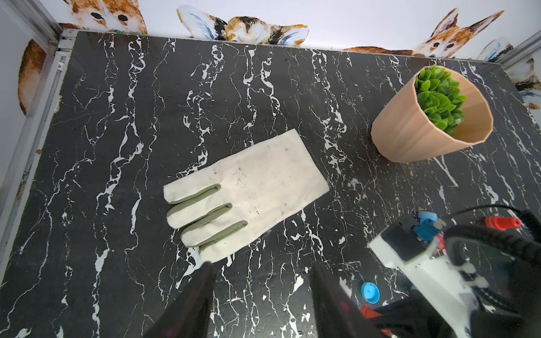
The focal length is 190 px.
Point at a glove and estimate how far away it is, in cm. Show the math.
Pixel: (232, 200)
Edges: (185, 226), (313, 162)
Size in the image = sqrt((313 - 185)^2 + (226 - 162)^2) = 143 px
Physical size: about 23.9 cm
Depth = focal length * physical size / size in the image = 190 * 23.9 / 143 = 31.8 cm
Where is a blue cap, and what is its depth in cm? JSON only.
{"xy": [369, 289], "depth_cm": 29.9}
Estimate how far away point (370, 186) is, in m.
0.362
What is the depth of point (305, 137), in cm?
37.6
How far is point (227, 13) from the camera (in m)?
0.404
